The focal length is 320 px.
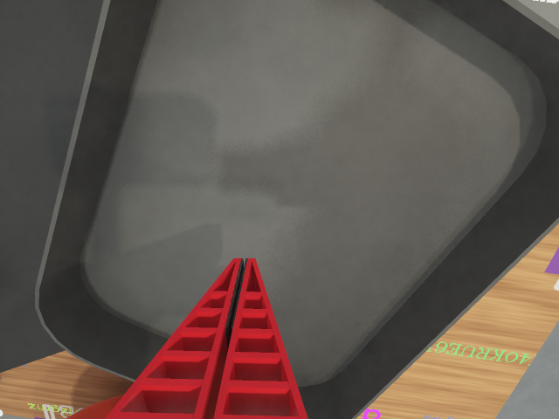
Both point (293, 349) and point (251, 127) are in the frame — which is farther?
point (293, 349)

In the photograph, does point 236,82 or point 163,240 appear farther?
point 163,240

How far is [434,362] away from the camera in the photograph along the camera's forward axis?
0.239 m

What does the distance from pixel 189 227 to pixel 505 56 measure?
0.626 feet

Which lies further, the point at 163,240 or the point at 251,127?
the point at 163,240

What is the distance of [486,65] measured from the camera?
15.3 cm

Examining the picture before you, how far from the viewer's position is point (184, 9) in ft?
0.495

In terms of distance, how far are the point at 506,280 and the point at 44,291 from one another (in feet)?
0.934

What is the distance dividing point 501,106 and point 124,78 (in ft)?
0.619

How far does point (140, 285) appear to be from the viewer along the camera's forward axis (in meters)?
0.221

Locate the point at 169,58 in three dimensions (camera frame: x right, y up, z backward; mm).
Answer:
(-56, 76, -160)

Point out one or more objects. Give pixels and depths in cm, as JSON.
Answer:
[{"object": "tray", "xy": [302, 177], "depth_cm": 18.2}]

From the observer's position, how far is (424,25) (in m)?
0.148

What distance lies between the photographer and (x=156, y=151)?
18.0 cm

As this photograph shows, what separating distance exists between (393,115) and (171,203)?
0.136 metres

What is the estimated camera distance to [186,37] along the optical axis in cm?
15.6

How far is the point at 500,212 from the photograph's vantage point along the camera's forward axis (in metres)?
0.175

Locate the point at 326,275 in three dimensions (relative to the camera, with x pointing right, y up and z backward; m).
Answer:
(0.031, -0.043, -0.208)
